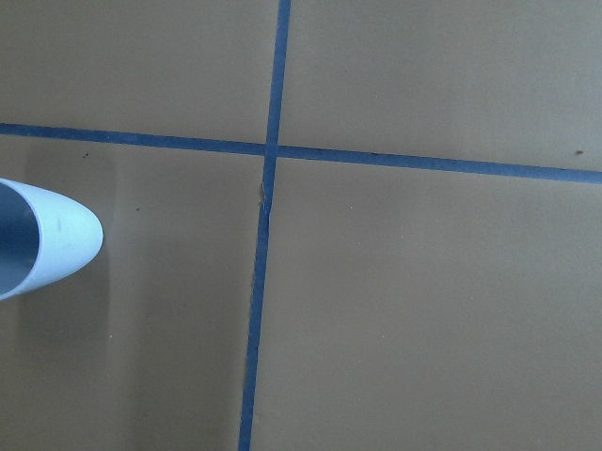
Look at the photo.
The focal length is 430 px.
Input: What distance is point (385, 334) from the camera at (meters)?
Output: Roughly 0.371m.
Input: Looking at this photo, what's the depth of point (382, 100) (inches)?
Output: Roughly 14.6in.
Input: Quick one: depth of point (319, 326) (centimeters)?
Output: Roughly 37.2cm.
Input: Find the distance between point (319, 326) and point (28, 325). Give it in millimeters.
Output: Roughly 252mm.
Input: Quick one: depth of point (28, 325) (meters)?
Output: Roughly 0.376m.
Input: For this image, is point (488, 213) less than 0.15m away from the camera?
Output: No.
